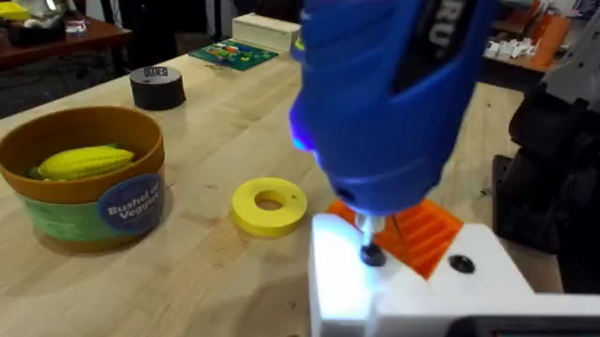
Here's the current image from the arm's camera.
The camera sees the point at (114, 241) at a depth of 33 cm.
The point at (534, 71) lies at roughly 154 cm from the camera.
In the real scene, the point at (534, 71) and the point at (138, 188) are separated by 179 cm, point to point.
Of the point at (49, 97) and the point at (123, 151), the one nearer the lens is the point at (123, 151).
